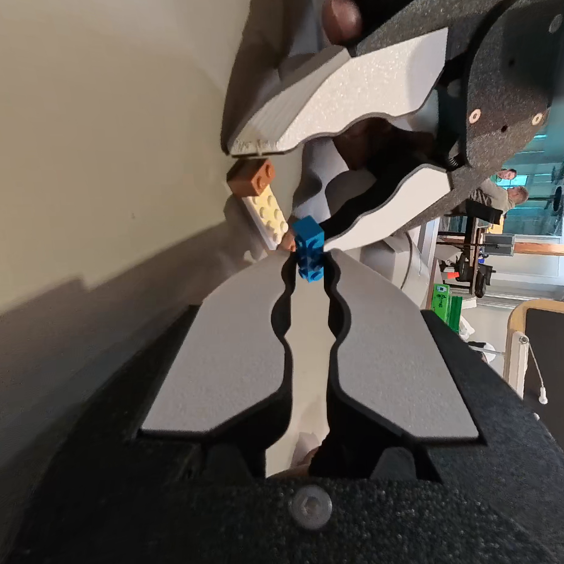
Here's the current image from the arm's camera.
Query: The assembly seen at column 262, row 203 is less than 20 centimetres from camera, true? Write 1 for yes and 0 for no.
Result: 1
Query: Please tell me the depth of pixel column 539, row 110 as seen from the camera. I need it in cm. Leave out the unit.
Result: 15.0
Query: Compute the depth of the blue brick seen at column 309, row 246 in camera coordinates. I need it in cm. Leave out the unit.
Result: 12.4
